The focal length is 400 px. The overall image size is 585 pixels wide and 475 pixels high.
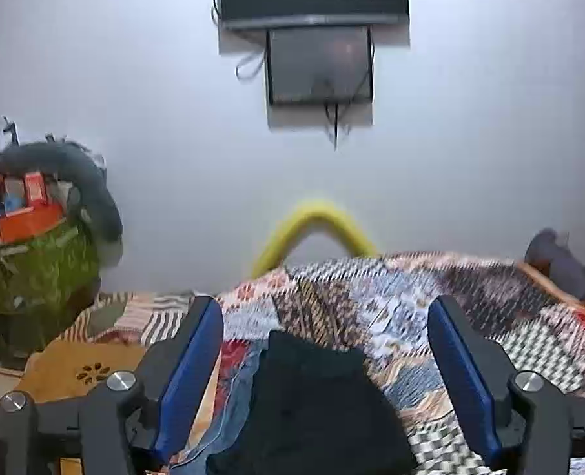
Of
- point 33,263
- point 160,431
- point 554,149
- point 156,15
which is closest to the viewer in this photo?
point 160,431

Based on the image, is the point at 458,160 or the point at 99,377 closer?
the point at 99,377

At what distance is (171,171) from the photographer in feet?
5.212

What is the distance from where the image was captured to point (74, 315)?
56.04 inches

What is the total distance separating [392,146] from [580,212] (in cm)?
113.1

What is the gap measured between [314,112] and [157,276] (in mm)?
1000

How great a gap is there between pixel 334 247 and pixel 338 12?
3.154ft

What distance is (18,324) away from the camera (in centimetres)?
136.2

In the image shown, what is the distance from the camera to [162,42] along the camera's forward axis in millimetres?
1414

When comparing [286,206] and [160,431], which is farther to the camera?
[286,206]

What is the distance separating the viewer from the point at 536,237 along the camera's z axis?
1.691m

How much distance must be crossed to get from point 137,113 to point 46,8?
729 mm

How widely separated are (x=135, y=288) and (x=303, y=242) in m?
0.823

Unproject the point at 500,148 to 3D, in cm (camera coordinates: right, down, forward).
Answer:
(92.5, -38.5, 156.5)

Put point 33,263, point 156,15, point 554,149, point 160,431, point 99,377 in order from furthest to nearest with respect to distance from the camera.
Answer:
point 554,149 > point 156,15 > point 33,263 > point 99,377 > point 160,431

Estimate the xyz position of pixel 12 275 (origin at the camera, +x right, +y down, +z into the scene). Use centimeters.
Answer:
(-106.4, 16.7, 123.1)

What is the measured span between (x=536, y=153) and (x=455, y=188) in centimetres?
45.8

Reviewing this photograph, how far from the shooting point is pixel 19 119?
1.484m

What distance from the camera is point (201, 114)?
4.973ft

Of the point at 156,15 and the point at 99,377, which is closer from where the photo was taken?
the point at 99,377

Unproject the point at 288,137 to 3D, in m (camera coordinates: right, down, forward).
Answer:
(-0.017, -0.398, 1.549)

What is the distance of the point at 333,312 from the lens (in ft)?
2.721

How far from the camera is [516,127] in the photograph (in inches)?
60.29
